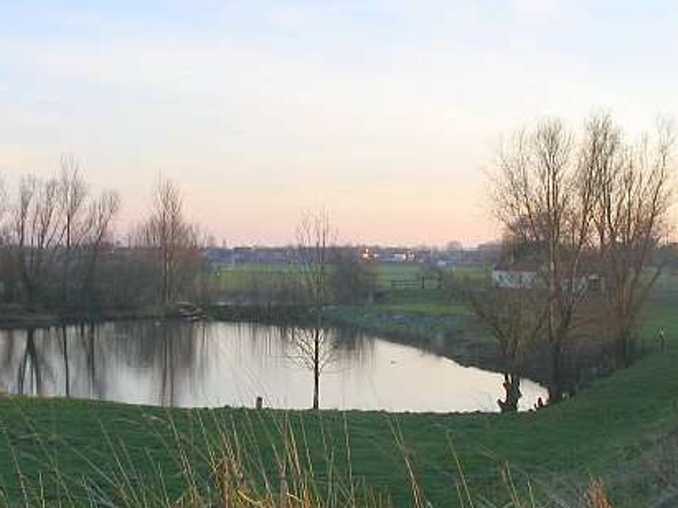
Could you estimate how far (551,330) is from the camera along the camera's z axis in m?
28.9

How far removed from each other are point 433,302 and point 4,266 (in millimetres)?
29927

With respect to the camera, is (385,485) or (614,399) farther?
(614,399)

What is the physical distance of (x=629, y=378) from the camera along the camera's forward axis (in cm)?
2744

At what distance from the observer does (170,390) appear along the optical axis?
23.5 metres

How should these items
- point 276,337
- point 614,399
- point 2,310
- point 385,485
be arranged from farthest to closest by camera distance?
point 2,310, point 276,337, point 614,399, point 385,485

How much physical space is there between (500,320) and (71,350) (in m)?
21.9

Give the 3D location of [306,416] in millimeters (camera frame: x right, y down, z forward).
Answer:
(-653, 3209, 17557)

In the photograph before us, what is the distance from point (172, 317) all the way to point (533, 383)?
807 inches

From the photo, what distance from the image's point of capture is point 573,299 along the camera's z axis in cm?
2933

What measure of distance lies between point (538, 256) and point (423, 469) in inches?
692

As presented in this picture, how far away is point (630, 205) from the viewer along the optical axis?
1301 inches

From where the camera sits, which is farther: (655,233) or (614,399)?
(655,233)

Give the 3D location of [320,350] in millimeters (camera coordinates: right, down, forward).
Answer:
(-578, 3057, 28218)

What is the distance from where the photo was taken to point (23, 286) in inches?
2438

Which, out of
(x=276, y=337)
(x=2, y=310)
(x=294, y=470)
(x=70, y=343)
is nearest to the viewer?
(x=294, y=470)

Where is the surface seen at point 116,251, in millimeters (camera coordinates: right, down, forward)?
(-16314, -177, 64850)

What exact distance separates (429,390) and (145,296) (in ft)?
120

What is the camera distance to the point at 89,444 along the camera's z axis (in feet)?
42.5

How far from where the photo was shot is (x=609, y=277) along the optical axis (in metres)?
31.5

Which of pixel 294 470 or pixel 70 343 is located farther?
pixel 70 343

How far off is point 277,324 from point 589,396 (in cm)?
925

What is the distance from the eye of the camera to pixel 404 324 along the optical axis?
49261mm
